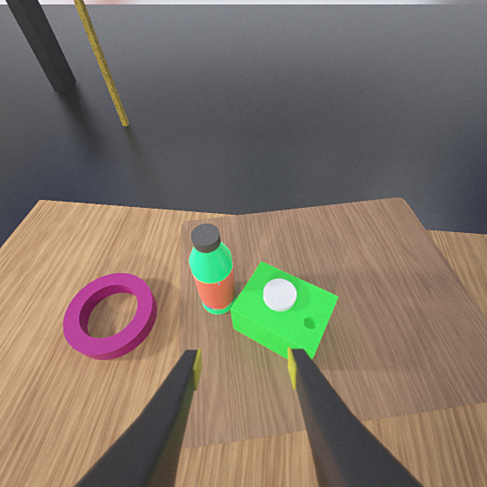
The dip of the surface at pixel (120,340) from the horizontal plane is 1 degree.
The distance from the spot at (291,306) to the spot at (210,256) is 0.11 m.
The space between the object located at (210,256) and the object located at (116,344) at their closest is 0.06 m.
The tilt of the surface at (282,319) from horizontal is 0 degrees.
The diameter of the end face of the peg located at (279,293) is 0.04 m.
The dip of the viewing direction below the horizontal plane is 53 degrees.
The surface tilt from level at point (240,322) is 90 degrees.
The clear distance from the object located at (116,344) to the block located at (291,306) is 0.11 m.
